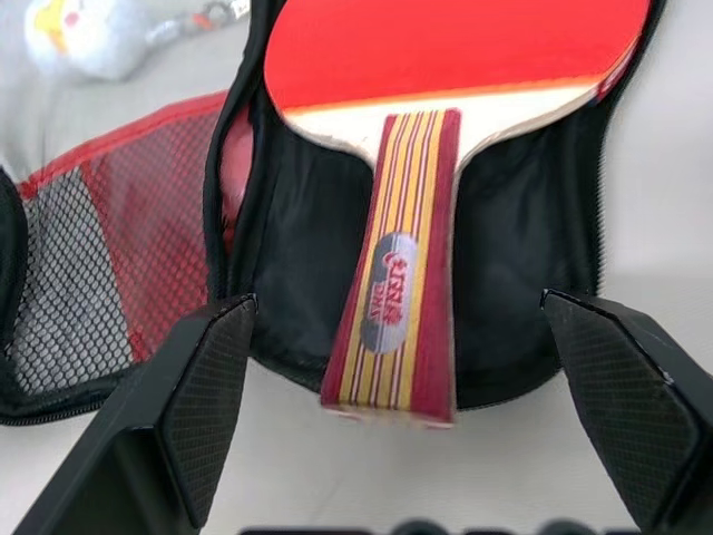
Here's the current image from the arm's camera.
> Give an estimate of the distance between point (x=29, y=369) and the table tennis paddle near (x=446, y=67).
about 0.196 m
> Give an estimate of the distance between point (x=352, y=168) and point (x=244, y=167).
about 0.043 m
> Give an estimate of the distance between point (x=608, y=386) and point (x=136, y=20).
about 0.282 m
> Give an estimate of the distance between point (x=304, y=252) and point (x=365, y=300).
about 0.045 m
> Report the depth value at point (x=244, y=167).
about 0.169 m
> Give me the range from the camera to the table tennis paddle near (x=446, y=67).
about 0.157 m
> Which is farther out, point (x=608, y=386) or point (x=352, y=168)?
point (x=352, y=168)
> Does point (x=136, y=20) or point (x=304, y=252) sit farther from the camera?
point (x=136, y=20)
